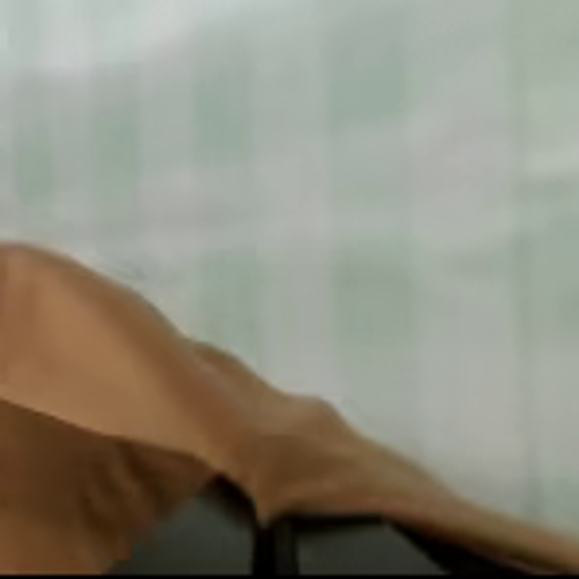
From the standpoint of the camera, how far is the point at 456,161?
0.308 m

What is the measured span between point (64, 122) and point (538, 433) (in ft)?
0.981

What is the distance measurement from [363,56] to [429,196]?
0.198ft

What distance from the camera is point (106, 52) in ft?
1.437

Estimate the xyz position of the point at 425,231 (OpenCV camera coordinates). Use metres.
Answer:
(0.048, -0.021, 0.317)

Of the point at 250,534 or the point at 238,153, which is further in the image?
the point at 238,153

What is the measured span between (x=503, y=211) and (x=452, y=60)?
0.183 ft

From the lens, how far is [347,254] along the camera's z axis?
1.122 ft

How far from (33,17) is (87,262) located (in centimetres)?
14.1

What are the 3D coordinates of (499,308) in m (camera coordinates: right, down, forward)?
(0.070, 0.006, 0.298)

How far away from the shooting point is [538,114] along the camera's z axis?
0.287 metres

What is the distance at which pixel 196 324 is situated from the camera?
1.322 feet

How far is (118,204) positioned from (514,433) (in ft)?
0.759

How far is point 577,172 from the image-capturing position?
280 millimetres

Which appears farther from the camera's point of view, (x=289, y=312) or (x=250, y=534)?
(x=289, y=312)

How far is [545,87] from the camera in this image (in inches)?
11.24

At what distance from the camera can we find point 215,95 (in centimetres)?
38.7

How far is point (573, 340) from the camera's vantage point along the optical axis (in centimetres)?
28.1

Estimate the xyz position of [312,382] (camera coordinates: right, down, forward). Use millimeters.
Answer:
(9, 37, 356)

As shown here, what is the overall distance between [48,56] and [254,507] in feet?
1.223
